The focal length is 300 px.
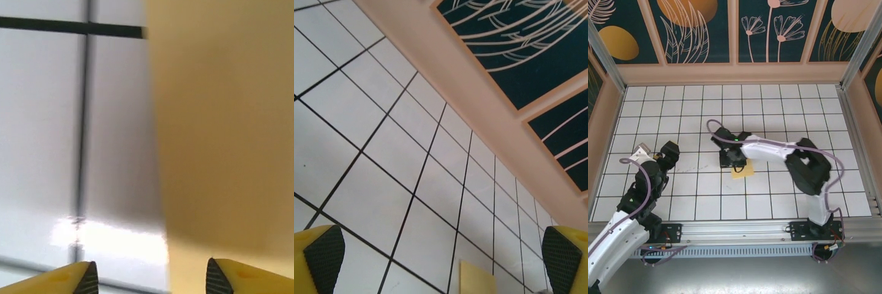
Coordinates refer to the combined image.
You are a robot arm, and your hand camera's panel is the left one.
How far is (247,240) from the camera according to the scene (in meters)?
0.112

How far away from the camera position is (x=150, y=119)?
11.0 centimetres

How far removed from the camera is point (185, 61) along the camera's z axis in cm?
10.4

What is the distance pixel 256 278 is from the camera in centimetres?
7.3

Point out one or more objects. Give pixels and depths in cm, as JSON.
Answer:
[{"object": "paper", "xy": [268, 130], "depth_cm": 10.4}]

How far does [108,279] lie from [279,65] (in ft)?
0.343

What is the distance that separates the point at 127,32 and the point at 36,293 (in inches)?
3.34

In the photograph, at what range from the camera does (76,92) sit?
113mm

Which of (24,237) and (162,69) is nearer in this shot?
(162,69)

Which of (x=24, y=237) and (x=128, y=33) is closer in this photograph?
(x=128, y=33)

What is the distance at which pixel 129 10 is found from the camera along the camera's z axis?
104mm

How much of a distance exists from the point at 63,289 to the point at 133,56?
0.077 meters

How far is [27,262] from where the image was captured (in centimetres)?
13.0

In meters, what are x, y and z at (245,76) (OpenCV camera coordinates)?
(0.033, -0.023, 0.102)

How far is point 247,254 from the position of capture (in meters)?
0.112

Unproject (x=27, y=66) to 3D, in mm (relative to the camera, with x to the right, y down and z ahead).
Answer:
(-45, -30, 114)
